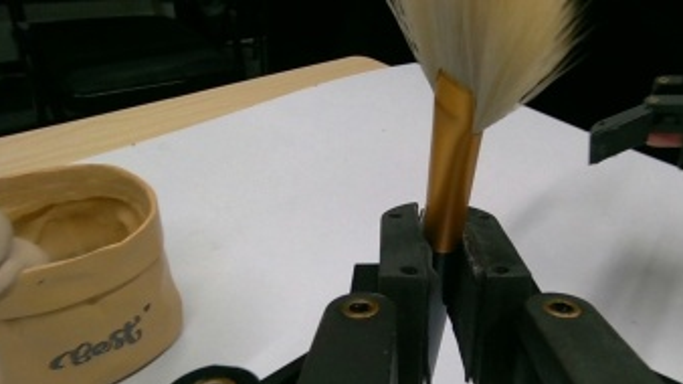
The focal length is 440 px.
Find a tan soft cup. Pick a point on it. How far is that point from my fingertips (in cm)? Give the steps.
Where the fingertips would meet: at (445, 250), depth ~ 11.2 cm
Tan soft cup: at (73, 275), depth ~ 15.5 cm
Ahead = object depth - fingertip depth = 15.5 - 11.2 = 4.3 cm
Right of the fingertips ~ -12.8 cm
Down from the fingertips ~ 1.0 cm
Straight-line distance = sqrt(ahead**2 + right**2 + down**2) = sqrt(4.3**2 + (-12.8)**2 + 1.0**2) = 13.5 cm
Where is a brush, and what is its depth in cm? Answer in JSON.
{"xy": [453, 170], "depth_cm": 8.7}
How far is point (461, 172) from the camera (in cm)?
8.7
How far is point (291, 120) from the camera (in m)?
0.42
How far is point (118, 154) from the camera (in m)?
0.33
